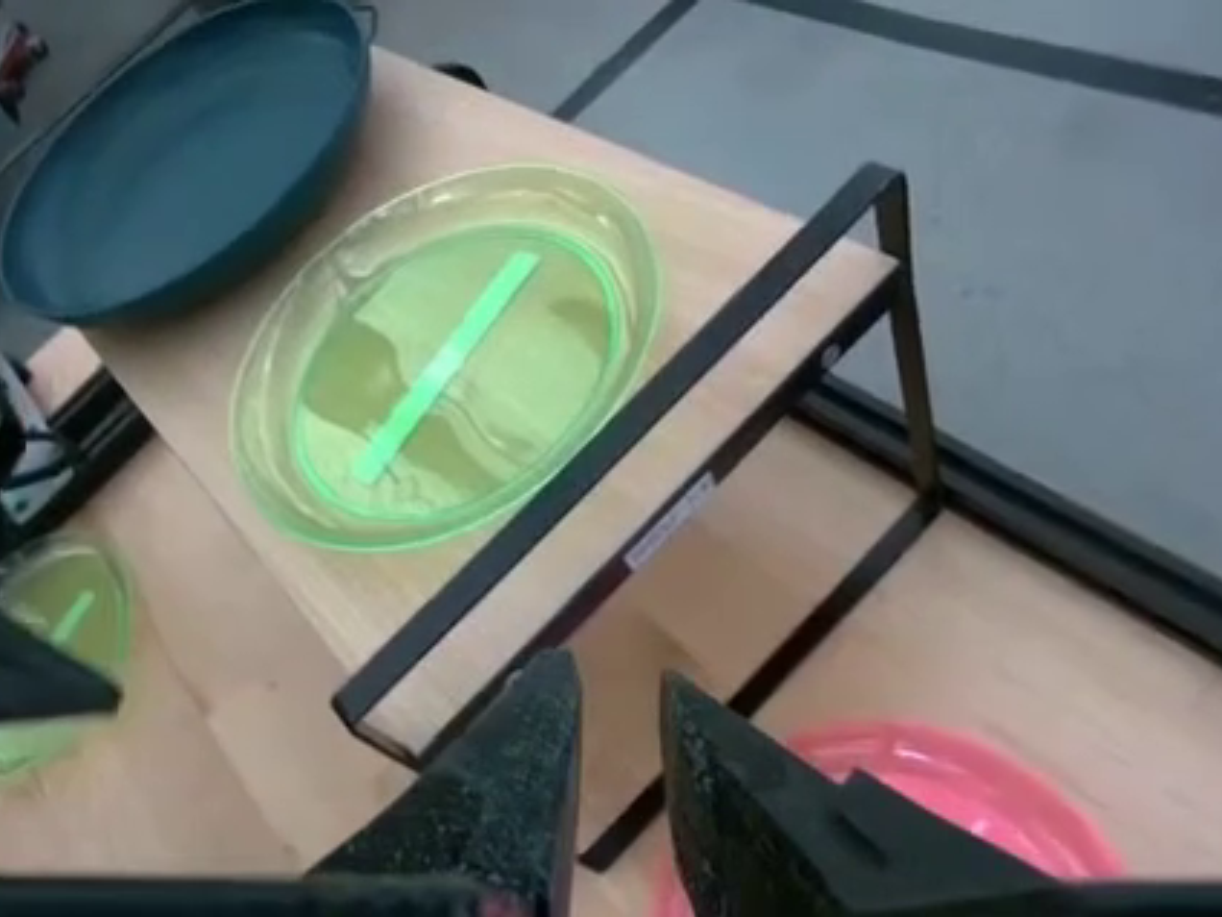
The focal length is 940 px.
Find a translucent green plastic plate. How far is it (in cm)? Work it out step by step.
Location: (442, 364)
Edges: (260, 509), (627, 206)
Size in the image = √((627 − 260)² + (509 − 206)²) = 476 px
Physical size ≈ 16.3 cm
Distance from the camera = focal length × physical size / size in the image = 940 × 16.3 / 476 = 32.2 cm
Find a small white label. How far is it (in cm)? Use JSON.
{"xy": [698, 491], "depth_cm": 26.4}
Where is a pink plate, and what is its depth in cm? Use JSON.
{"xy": [949, 774], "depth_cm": 32.9}
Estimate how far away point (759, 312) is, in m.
0.236
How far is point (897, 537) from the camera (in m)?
0.377
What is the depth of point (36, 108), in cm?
307.2
